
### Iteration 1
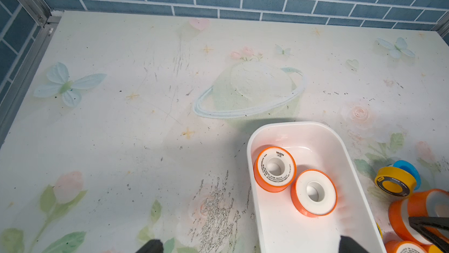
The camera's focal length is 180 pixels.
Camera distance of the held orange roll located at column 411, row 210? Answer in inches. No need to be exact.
I'd estimate 11 inches.

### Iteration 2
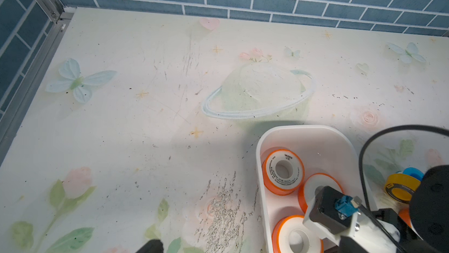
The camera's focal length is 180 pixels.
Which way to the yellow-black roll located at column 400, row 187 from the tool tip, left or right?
Right.
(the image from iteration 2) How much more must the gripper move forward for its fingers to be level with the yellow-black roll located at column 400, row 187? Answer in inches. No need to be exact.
About 7 inches, forward only.

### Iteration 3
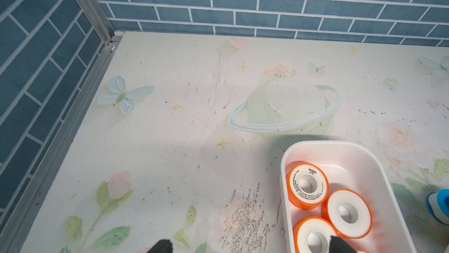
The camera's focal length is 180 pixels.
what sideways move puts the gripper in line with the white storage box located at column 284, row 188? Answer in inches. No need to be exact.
Close to 2 inches to the right.
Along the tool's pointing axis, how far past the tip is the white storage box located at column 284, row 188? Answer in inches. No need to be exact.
Still 6 inches.
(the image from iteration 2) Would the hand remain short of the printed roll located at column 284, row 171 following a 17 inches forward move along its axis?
Nope
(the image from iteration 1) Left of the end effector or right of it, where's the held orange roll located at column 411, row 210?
It's right for the held orange roll located at column 411, row 210.
